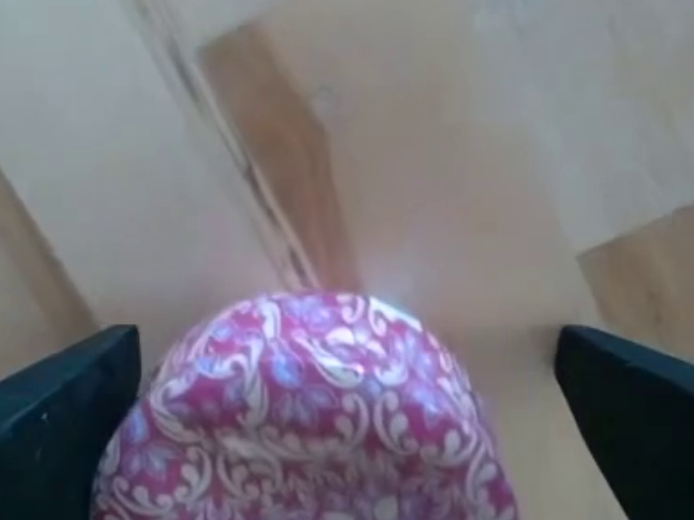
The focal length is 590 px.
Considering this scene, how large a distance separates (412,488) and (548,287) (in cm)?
5.0

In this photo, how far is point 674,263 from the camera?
0.356 ft

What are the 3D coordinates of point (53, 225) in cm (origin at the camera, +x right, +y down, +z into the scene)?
(-5.6, -0.7, 10.8)

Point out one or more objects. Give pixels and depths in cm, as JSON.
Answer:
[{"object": "pink holder", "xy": [305, 435], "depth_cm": 7.6}]

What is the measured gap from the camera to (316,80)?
0.10m

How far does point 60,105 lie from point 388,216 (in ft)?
0.20

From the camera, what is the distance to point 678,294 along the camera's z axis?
0.11m

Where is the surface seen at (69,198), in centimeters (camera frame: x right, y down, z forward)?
(-5.2, -1.2, 10.6)

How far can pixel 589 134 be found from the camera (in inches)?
4.01

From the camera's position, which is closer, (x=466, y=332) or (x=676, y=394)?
(x=676, y=394)

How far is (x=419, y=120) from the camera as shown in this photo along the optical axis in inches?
3.99

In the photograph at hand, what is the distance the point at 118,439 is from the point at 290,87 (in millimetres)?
62

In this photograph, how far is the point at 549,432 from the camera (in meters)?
0.12

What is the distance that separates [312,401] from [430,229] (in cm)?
4.5

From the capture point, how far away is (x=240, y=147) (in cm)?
10.3

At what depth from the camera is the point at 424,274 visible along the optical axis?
0.11 m

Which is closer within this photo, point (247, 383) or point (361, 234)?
point (247, 383)
